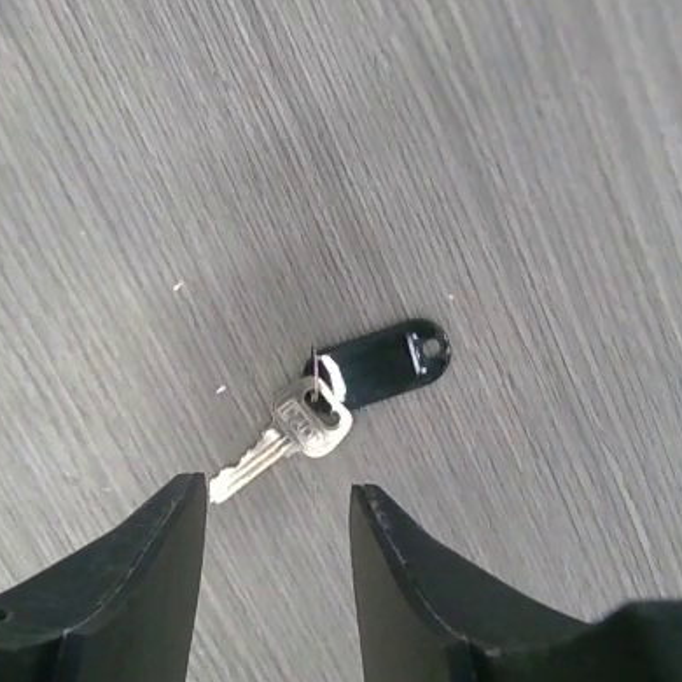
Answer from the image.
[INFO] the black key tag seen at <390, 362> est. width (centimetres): 2
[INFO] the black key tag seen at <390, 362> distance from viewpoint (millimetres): 216
